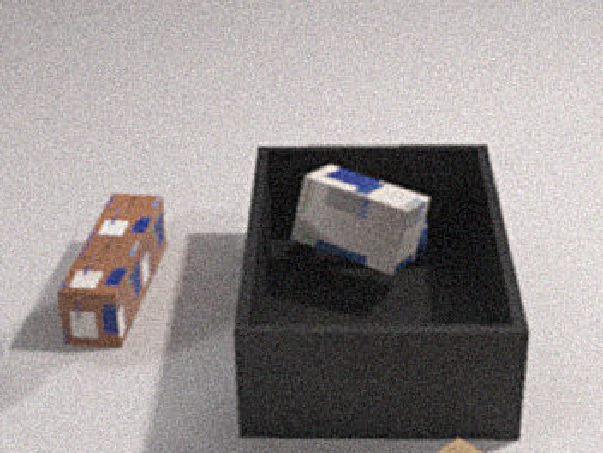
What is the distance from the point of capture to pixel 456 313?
1.346 meters

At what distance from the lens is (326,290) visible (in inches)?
54.72

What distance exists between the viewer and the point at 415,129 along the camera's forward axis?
5.761ft

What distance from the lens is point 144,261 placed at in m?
1.384

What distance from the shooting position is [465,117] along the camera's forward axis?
1787mm

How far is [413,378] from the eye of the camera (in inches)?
44.57

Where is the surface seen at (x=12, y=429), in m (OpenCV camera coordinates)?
(-0.276, 0.194, 1.188)

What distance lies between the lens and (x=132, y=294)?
1.339m

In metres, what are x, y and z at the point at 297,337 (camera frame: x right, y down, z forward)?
(-0.004, 0.098, 1.114)

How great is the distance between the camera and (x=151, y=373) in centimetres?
126.5

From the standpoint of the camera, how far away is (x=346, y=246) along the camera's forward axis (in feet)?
4.376
